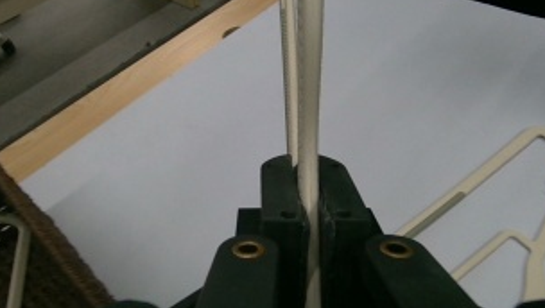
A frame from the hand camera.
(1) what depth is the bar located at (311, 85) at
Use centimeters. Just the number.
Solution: 8.0
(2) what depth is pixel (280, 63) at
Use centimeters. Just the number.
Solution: 53.6
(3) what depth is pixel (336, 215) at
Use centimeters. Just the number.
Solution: 8.1
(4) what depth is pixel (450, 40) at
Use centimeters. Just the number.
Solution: 53.7
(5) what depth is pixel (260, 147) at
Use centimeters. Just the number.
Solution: 44.2
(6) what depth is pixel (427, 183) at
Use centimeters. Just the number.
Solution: 39.6
